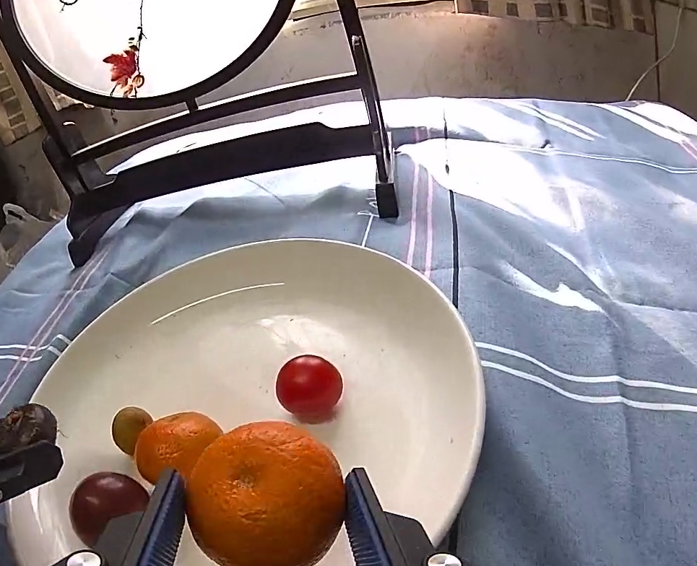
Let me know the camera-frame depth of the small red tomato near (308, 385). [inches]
Around 7.9 inches.
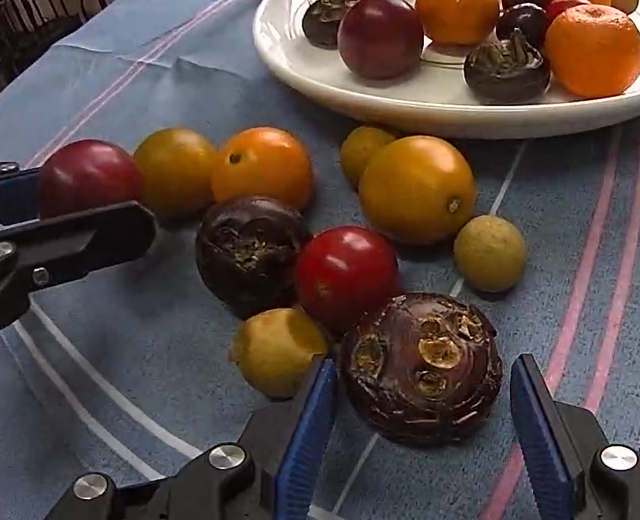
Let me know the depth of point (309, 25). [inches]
Around 9.7 inches.
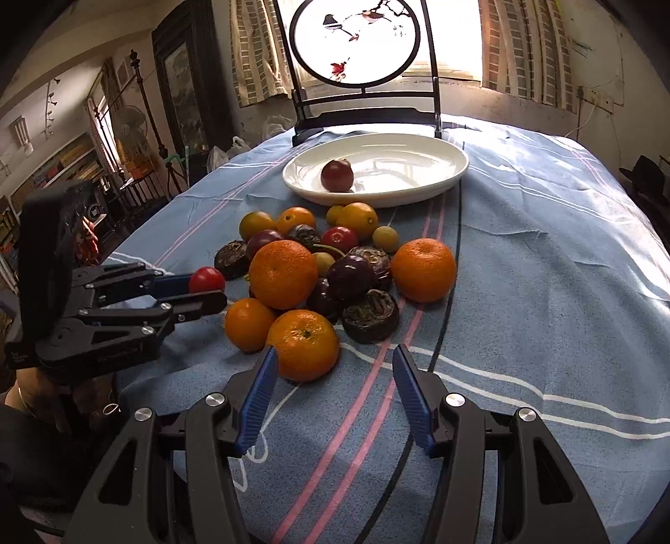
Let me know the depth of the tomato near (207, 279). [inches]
Around 7.0 inches.
